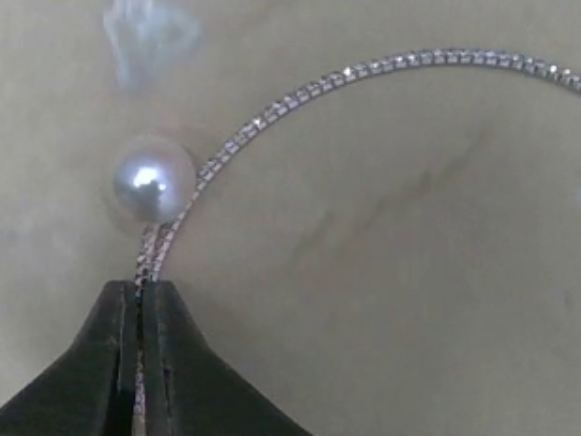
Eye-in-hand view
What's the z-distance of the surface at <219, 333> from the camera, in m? Looks like 0.157 m.
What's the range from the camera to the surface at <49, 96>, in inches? I'd say 5.6 in.
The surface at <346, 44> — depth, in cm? Maybe 14.5 cm.
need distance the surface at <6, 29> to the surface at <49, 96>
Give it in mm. roughly 14 mm
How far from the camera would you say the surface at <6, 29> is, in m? Close to 0.138 m.
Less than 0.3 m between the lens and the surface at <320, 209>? yes
